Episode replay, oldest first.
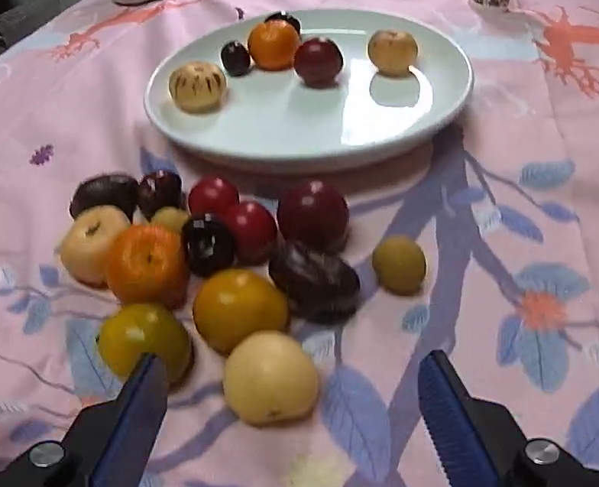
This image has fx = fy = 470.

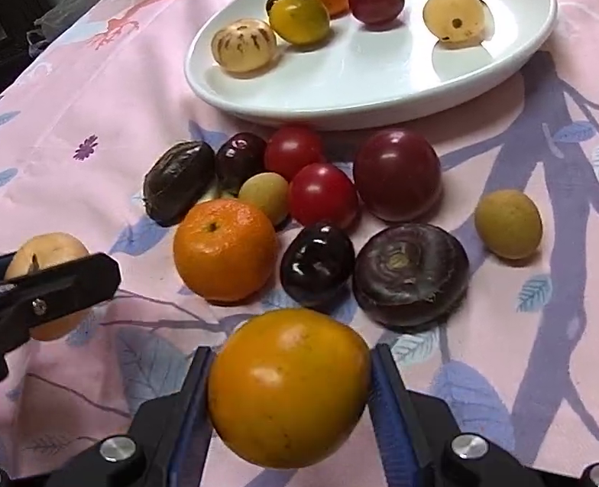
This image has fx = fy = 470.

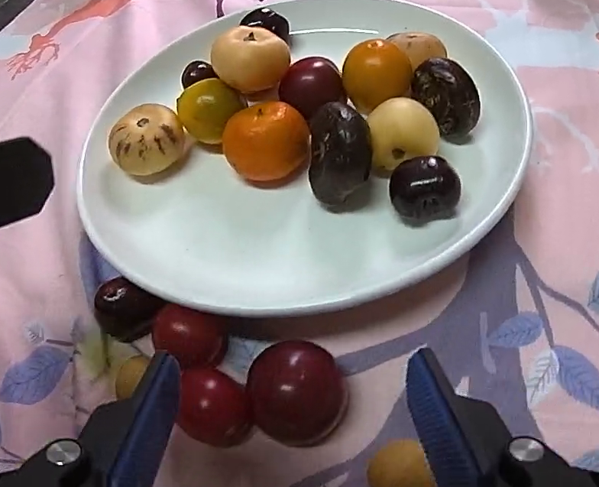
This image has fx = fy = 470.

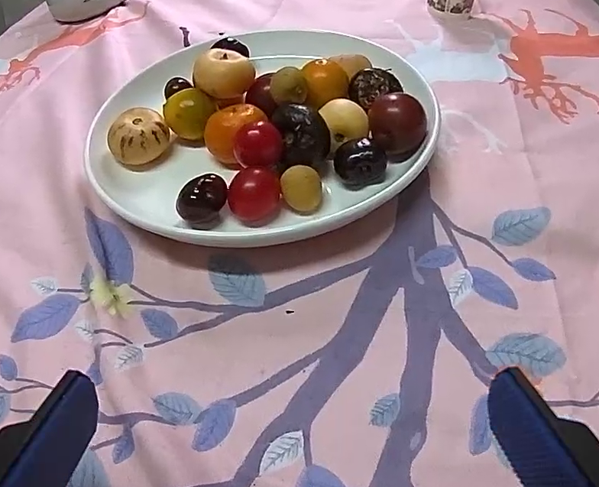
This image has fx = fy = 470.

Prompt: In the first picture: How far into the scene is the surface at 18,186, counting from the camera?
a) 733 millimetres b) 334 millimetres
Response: b)

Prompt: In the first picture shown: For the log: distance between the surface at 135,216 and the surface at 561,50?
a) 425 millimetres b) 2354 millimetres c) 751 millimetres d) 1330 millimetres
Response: a)

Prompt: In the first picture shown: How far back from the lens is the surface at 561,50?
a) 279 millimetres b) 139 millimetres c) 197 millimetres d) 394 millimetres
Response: d)

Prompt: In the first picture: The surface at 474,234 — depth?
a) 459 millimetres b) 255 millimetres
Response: b)

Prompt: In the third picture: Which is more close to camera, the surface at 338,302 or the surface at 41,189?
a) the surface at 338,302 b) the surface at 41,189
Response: b)

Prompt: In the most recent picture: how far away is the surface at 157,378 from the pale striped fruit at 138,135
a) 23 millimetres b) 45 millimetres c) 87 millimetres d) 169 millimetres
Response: d)

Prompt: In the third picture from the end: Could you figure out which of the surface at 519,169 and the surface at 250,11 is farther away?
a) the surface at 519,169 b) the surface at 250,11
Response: b)

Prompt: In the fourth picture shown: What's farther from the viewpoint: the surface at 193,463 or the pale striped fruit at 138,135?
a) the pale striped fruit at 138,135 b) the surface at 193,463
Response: a)

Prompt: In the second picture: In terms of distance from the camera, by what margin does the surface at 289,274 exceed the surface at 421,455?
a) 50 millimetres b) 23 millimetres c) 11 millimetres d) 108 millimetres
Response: d)

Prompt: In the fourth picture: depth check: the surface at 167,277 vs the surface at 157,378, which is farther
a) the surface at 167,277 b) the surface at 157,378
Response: a)

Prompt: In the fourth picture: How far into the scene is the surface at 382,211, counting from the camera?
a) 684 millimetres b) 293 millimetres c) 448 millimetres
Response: b)

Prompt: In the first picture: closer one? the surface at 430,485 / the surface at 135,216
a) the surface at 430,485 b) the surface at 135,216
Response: a)

